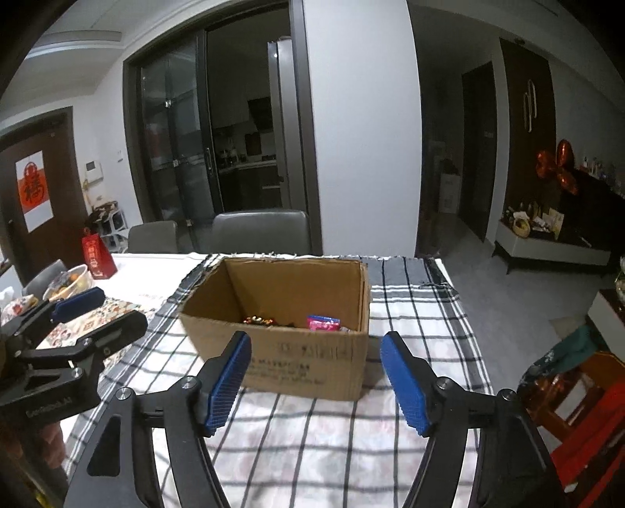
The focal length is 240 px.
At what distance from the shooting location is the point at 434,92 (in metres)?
2.38

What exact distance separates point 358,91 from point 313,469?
4.690 ft

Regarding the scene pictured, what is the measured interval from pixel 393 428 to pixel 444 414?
0.26 m

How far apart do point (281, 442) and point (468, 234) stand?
2.94 m

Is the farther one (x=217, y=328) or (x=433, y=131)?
(x=433, y=131)

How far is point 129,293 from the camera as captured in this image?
0.59 m

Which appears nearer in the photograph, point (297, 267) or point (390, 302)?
point (297, 267)

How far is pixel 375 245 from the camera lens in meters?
1.46

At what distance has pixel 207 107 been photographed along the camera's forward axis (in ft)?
4.02

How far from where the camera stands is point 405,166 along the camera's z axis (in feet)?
3.85

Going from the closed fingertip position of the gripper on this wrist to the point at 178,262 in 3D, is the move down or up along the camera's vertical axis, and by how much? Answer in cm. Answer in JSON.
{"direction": "up", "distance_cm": 6.0}

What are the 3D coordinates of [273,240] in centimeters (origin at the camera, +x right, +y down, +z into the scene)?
(-13.3, -8.9, 74.7)

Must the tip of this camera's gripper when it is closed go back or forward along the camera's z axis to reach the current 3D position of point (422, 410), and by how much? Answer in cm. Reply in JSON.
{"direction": "back", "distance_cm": 5.8}

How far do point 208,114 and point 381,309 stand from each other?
1.61m

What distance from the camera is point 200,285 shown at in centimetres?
31.6

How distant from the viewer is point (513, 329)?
1.17 metres

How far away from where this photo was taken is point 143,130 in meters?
1.35

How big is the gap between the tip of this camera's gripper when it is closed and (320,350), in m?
0.12

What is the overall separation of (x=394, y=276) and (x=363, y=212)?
872 mm

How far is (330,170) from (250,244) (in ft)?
2.46

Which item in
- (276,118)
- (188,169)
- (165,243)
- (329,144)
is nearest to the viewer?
(165,243)

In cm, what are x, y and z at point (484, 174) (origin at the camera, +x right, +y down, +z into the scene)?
(190.7, -107.3, 207.4)

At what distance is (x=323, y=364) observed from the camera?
0.836ft

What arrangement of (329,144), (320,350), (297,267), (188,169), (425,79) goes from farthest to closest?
1. (425,79)
2. (188,169)
3. (329,144)
4. (297,267)
5. (320,350)

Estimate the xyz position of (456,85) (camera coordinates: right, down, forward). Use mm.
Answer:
(1883, -2463, 2100)

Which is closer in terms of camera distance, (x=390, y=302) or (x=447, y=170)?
(x=390, y=302)

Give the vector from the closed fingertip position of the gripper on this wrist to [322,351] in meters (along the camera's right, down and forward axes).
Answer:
(0.006, 0.050, 0.113)
